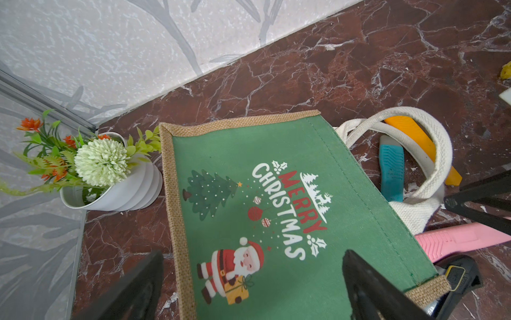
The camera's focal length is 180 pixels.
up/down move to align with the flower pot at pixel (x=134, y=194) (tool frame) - Down: 0.107 m
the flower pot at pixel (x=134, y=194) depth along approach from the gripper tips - 0.195 m
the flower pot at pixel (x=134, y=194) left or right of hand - Left
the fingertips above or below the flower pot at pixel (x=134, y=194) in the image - Below
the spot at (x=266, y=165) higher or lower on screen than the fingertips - Higher
